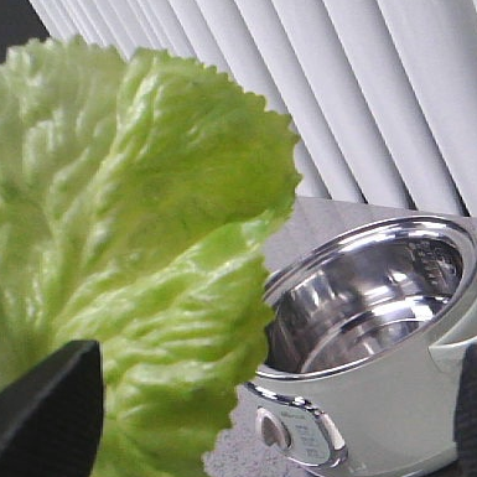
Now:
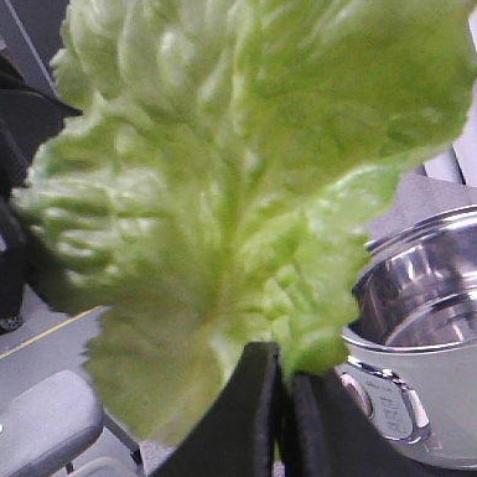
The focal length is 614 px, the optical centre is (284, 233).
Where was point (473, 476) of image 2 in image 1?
out of view
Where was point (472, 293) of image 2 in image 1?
[376, 309]
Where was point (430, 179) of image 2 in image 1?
[334, 201]
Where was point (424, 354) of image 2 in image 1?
[330, 377]
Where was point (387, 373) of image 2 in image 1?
[299, 401]
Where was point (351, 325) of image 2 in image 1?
[265, 360]
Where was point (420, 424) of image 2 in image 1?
[337, 446]
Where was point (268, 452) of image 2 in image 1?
on the gripper
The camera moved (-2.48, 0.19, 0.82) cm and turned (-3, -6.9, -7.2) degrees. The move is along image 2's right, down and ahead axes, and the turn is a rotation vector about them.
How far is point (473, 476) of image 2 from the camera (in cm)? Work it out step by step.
Match in image 1: out of view, so can't triangulate
Estimated depth ~ 50.3 cm
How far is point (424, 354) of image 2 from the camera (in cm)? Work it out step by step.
Match in image 1: (330, 377)
Lens distortion: small
With the camera's turn undone = (330, 377) rotated by (3, 6.9, 7.2) degrees = (388, 355)
Disparity in x = 388 - 424 = -36 px
Pixels from centre = 388 - 284 = 104 px
Depth = (focal length * move right - pixels from centre * move ahead) / disparity = (614 * (-2.48) - 104 * 0.82) / (-36) = (-1522.72 - 85.28) / (-36) = -1608 / (-36) = 44.7 cm
